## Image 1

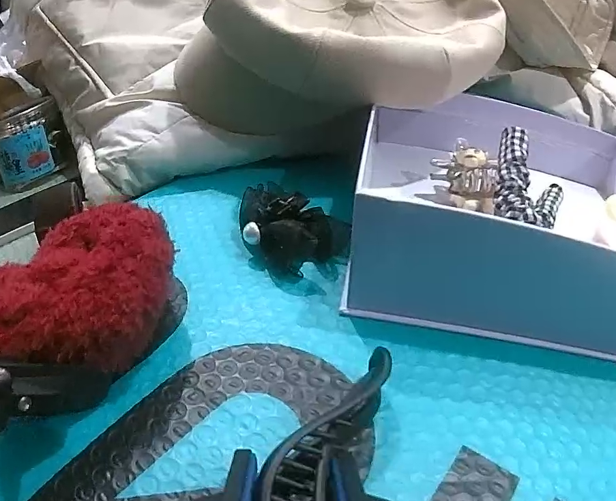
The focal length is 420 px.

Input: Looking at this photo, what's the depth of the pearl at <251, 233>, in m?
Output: 0.211 m.
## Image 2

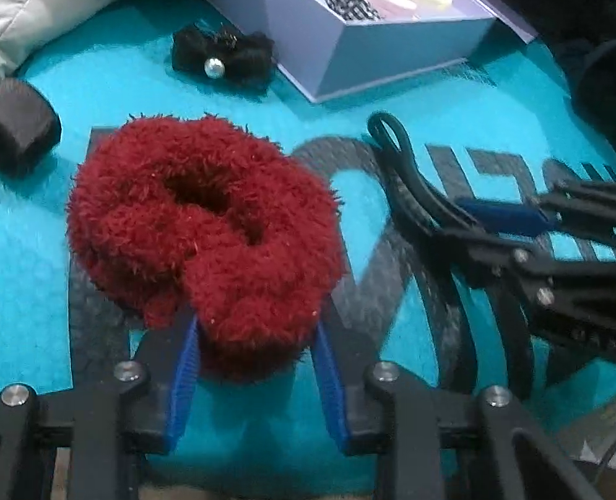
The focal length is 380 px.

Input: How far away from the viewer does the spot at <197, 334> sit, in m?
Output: 0.102 m.
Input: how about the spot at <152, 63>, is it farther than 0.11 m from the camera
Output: Yes.
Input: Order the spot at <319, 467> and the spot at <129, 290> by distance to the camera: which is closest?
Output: The spot at <129, 290>.
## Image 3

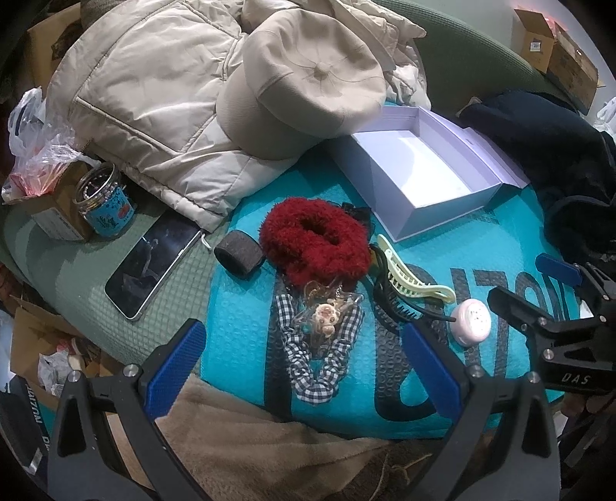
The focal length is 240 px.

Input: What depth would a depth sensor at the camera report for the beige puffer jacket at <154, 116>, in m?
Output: 0.204 m.
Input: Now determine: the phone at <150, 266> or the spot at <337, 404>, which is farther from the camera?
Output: The phone at <150, 266>.
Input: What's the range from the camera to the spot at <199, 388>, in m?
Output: 0.167 m.
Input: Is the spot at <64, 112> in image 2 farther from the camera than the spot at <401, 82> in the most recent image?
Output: No.
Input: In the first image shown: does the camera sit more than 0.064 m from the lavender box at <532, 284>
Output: Yes.
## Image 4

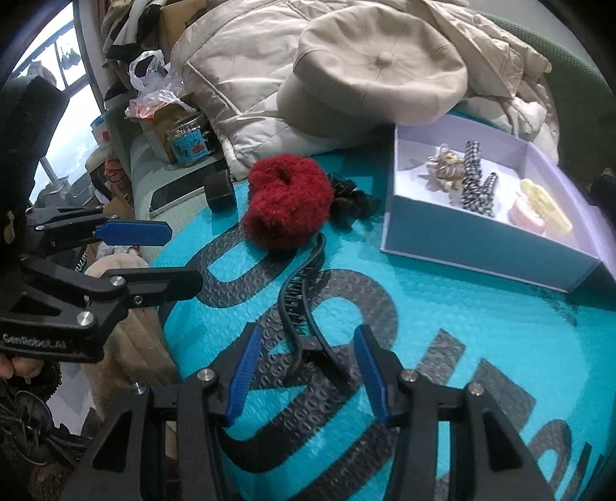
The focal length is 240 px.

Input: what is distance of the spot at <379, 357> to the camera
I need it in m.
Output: 0.089 m.
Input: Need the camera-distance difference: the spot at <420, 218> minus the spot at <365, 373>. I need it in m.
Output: 0.051 m.
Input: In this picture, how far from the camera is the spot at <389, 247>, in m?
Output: 0.181 m.
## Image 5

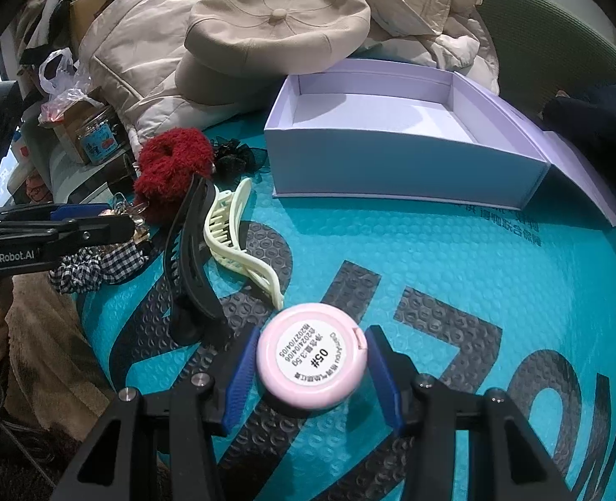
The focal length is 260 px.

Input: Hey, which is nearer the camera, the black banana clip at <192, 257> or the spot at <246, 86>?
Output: The black banana clip at <192, 257>.
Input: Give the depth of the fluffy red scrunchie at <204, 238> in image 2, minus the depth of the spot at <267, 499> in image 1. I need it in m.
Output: 0.026 m.
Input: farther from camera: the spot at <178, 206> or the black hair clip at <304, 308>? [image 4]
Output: The spot at <178, 206>.
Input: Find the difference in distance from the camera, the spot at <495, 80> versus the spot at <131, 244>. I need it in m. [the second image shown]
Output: 0.229 m.
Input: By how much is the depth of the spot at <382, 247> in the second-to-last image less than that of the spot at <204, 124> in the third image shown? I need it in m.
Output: 0.054 m.
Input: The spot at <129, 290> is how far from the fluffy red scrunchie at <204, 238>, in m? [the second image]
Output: 0.033 m.
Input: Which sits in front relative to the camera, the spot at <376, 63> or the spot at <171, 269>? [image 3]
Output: The spot at <171, 269>.
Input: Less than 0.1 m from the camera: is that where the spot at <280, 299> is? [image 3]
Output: No.
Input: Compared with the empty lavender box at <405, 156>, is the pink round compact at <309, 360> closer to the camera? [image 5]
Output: Yes.
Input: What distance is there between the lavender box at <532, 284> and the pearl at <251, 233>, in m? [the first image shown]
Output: 0.134 m.
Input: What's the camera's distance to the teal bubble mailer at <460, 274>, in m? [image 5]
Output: 0.145 m.
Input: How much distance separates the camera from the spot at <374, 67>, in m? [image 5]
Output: 0.274 m.
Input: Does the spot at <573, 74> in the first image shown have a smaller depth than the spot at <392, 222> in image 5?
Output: No.
